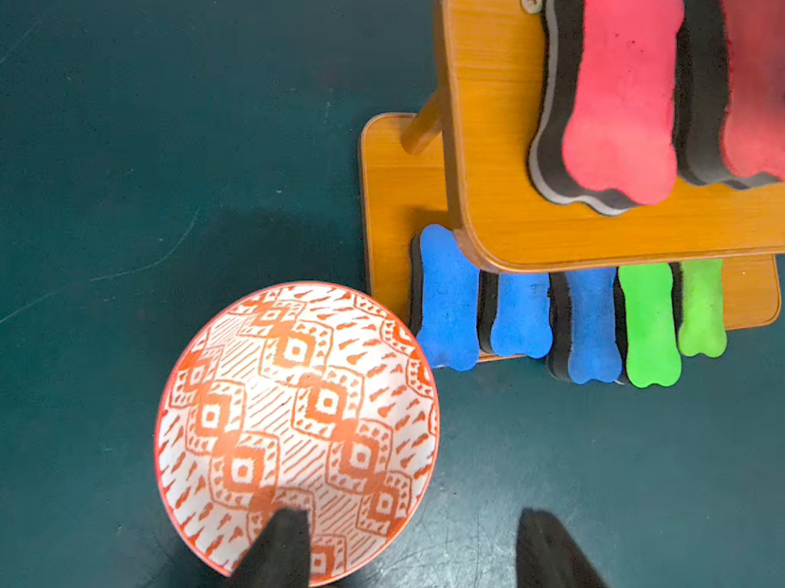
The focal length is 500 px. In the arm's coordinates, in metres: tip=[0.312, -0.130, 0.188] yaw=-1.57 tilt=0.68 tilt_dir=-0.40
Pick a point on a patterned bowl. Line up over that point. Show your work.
Patterned bowl: at (299, 396)
Spot straight below the gripper: (316, 415)
Error right in the image: about -0.009 m
Error up in the image: about 0.009 m
Image right, in the arm's axes = (cos(yaw), sin(yaw)) = (cos(-1.57), sin(-1.57)) = (0.001, -1.000)
Image up, in the arm's axes = (-sin(yaw), cos(yaw)) = (1.000, 0.001)
Move = error right * image right + error up * image up = -0.009 * (0.001, -1.000) + 0.009 * (1.000, 0.001) = (0.009, 0.009) m
Goal = tip + move = (0.312, -0.130) + (0.009, 0.009) = (0.321, -0.121) m
Distance to move = sqrt(0.009^2 + 0.009^2) = 0.013 m
Lined up before moving (within 0.02 m)? 0.013 < 0.02, so yes
